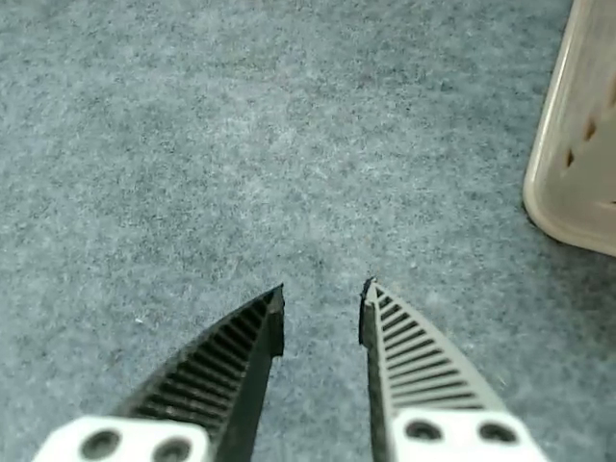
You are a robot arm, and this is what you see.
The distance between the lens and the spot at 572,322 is 5.3 in.
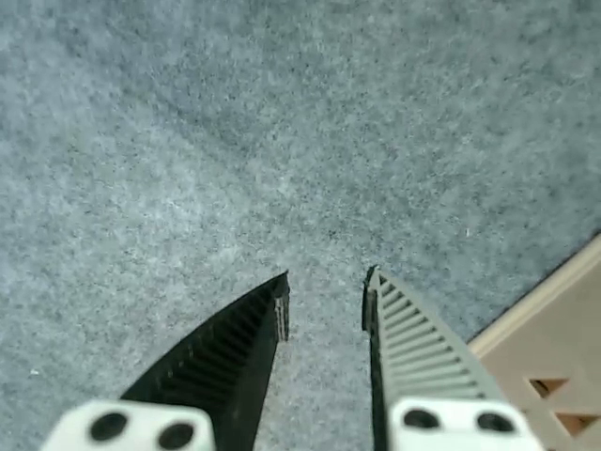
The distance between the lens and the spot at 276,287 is 5.0 in.
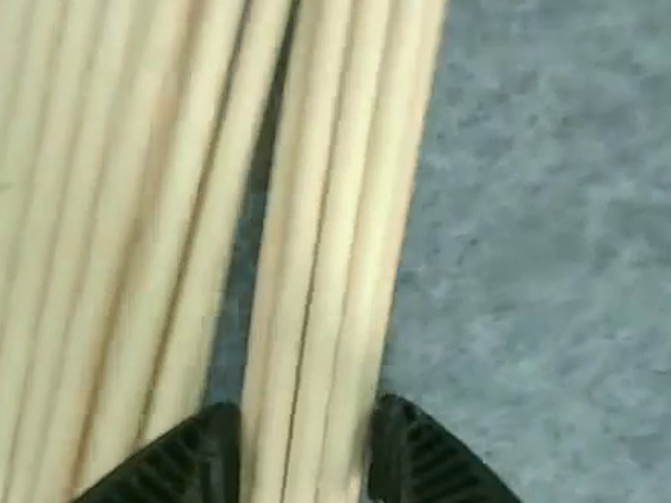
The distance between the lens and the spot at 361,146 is 4.6 in.
